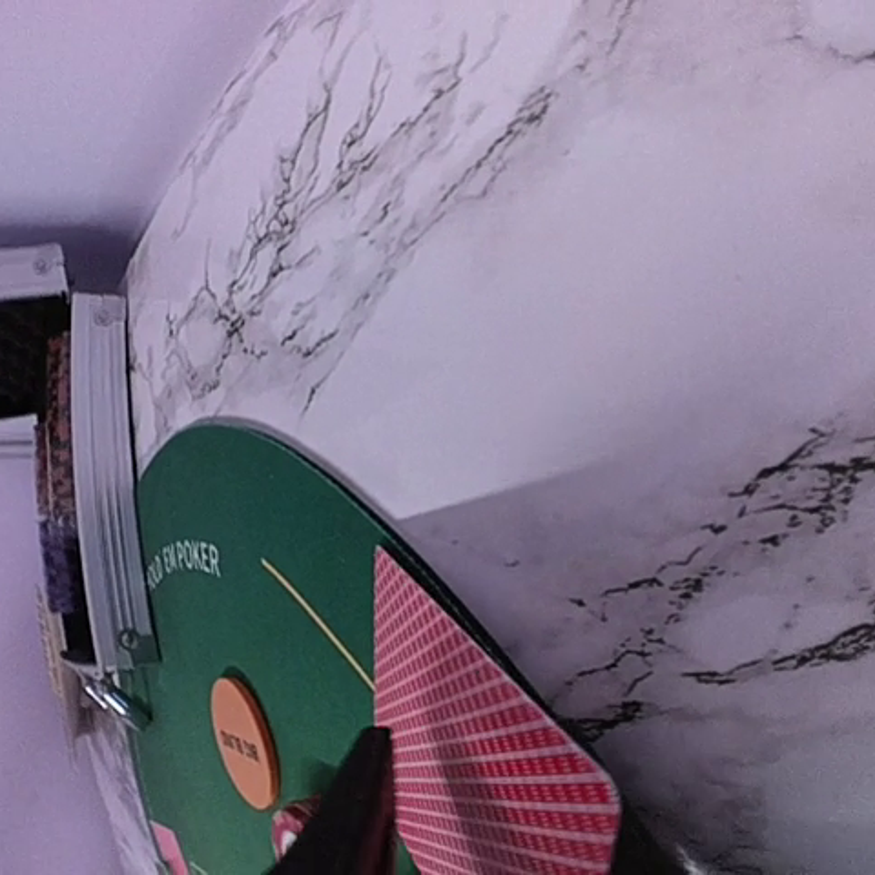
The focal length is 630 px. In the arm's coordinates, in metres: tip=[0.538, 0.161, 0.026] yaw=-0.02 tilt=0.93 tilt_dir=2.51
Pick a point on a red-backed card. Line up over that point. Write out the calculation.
Red-backed card: at (498, 793)
Going straight down, the gripper lands at: (471, 750)
Gap right in the image ≈ 0.012 m
Gap up in the image ≈ -0.001 m
Image right, in the arm's axes = (cos(yaw), sin(yaw)) = (cos(-0.02), sin(-0.02)) = (1.000, -0.020)
Image up, in the arm's axes = (-sin(yaw), cos(yaw)) = (0.020, 1.000)
Move = gap right × image right + gap up × image up = 0.012 × (1.000, -0.020) + (-0.001) × (0.020, 1.000) = (0.012, -0.001) m
Target = tip + move = (0.538, 0.161) + (0.012, -0.001) = (0.550, 0.160) m
Distance to move = √(0.012² + (-0.001)²) = 0.012 m
Already lined up (within 0.02 m)? 0.012 < 0.02, so yes
